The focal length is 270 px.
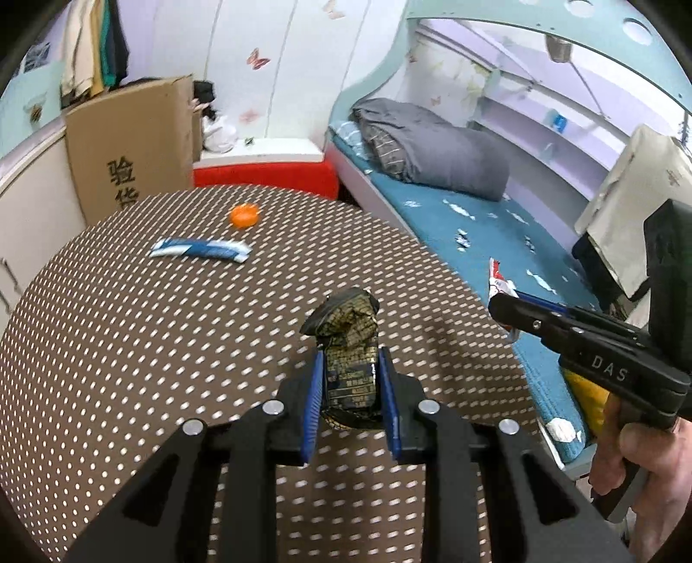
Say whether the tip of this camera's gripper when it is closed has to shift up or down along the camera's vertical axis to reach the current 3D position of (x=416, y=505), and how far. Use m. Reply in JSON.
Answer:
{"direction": "down", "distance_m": 0.105}

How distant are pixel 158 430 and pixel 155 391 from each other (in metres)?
0.028

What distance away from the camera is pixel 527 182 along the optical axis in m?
1.432

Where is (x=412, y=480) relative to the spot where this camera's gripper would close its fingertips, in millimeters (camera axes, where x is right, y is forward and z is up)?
(42, 7, -91)

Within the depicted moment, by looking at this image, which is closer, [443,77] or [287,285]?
[287,285]

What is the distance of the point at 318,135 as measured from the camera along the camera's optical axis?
1.463 meters

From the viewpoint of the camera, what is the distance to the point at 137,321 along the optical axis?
0.164 m

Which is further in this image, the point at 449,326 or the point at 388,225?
the point at 388,225

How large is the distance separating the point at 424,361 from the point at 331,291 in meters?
0.100

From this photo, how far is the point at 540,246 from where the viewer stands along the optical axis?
3.797 feet

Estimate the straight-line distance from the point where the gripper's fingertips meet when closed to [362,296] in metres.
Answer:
0.032

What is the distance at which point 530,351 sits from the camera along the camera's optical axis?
0.611 m

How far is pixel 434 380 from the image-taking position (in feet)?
0.638

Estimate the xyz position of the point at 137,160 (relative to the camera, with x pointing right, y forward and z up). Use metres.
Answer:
(-0.694, 0.588, 0.421)

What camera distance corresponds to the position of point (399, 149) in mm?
1054

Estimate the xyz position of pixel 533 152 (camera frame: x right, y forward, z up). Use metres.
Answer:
(1.232, 1.270, 0.907)

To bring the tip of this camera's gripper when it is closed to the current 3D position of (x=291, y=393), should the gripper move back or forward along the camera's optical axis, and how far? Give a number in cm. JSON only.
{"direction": "back", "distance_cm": 4.5}

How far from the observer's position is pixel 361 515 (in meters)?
0.117

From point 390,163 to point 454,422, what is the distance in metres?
1.191

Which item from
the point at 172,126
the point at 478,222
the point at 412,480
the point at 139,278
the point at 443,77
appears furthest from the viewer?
the point at 443,77

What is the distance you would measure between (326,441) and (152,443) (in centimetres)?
11.6

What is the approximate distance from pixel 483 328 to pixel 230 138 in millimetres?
1383

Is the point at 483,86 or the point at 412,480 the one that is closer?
the point at 412,480

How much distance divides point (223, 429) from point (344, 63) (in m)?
1.719

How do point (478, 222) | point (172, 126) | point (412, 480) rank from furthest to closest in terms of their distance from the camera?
point (478, 222)
point (172, 126)
point (412, 480)

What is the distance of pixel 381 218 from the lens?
1091 millimetres

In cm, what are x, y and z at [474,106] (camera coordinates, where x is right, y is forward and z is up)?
(100.4, 156.3, 144.4)
